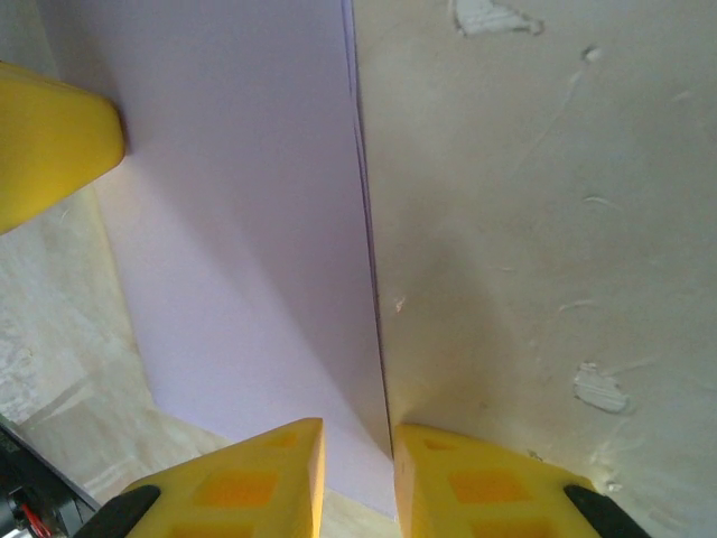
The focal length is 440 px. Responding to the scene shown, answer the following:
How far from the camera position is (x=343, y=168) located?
78 millimetres

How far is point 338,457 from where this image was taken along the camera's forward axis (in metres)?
0.105

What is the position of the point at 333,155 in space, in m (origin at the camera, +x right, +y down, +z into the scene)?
(-0.004, -0.021, 0.078)

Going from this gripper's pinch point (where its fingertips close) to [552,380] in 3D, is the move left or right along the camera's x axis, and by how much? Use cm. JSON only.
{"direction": "right", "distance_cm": 2.9}

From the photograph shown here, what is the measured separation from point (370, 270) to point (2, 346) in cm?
28.1

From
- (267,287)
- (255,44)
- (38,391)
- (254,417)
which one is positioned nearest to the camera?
(255,44)

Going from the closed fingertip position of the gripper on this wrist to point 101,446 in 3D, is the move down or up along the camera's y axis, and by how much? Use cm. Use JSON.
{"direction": "down", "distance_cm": 4.7}

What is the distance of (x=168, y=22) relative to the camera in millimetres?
92

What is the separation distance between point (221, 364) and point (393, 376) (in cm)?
5.8

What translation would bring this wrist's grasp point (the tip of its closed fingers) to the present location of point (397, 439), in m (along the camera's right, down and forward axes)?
(0.007, -0.002, -0.006)

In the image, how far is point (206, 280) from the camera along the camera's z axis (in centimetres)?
11.4

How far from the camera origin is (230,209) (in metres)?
0.099

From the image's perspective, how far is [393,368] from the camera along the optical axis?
86 mm

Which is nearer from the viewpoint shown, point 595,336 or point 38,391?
point 595,336

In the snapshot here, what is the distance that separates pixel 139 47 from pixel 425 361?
94mm

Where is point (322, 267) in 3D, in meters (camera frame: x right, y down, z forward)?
(-0.007, -0.001, 0.088)

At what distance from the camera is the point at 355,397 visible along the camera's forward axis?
3.74 inches

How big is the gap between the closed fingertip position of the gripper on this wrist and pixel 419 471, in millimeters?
27

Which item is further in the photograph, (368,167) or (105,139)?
(105,139)

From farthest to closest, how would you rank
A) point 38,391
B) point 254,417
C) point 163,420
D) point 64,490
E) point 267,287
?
point 64,490 → point 38,391 → point 163,420 → point 254,417 → point 267,287

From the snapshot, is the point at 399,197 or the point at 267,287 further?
the point at 267,287

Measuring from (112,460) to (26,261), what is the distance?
99 mm

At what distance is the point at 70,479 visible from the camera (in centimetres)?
26.4

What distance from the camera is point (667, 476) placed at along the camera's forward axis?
0.062 meters

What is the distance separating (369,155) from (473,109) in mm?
19

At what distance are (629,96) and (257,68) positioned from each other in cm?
6.2

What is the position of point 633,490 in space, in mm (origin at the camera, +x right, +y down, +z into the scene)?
(41, 33, 66)
